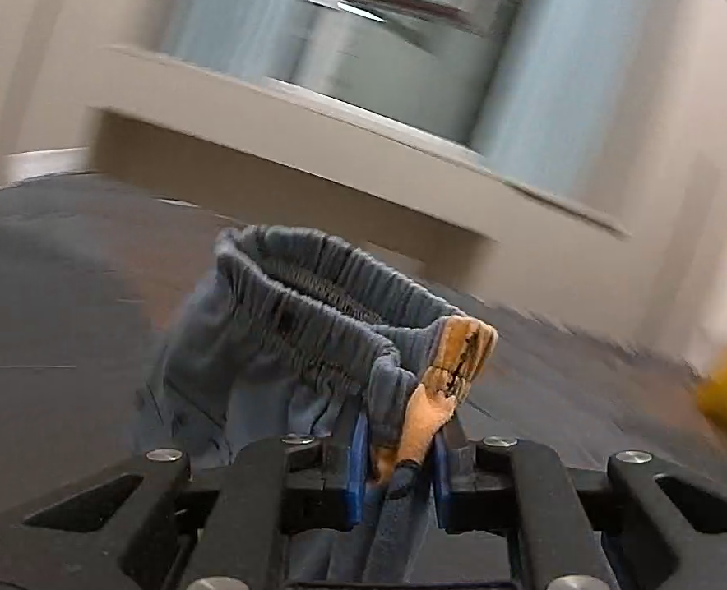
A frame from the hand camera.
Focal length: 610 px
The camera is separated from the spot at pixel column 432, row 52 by 9 feet.
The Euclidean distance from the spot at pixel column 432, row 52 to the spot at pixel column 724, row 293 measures 6 feet.
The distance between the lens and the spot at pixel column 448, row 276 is 7 feet.
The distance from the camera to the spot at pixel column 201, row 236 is 4 feet.
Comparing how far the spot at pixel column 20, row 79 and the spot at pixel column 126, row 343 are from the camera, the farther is the spot at pixel column 20, row 79.
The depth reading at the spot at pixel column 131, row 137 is 7 feet.
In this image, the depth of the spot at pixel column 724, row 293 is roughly 7 feet.
